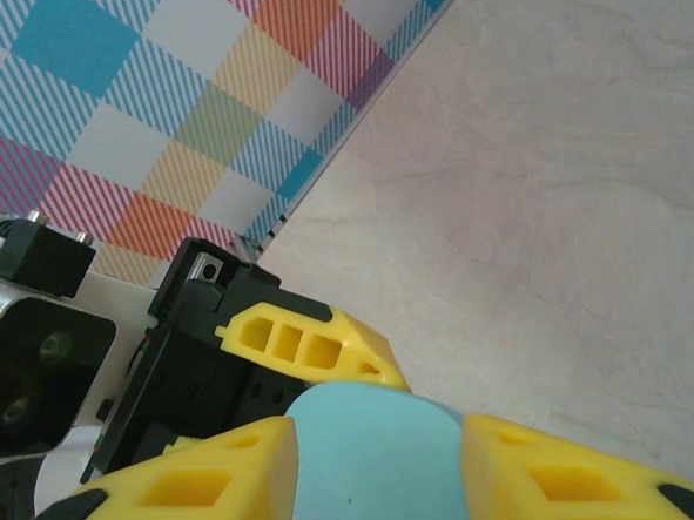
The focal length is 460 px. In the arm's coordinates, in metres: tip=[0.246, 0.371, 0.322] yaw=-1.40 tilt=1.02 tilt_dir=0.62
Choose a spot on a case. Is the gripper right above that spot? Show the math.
Case: pixel (374, 458)
Where the gripper would land: (428, 443)
Error right in the image: about -0.015 m
Error up in the image: about -0.004 m
Image right, in the arm's axes = (cos(yaw), sin(yaw)) = (cos(-1.40), sin(-1.40)) = (0.170, -0.985)
Image up, in the arm's axes = (-sin(yaw), cos(yaw)) = (0.985, 0.170)
Move = error right * image right + error up * image up = -0.015 * (0.170, -0.985) + (-0.004) * (0.985, 0.170) = (-0.006, 0.014) m
Goal = tip + move = (0.246, 0.371) + (-0.006, 0.014) = (0.240, 0.385) m
Distance to move = sqrt((-0.006)^2 + 0.014^2) = 0.015 m
Lined up (within 0.02 m)? 0.015 < 0.02, so yes
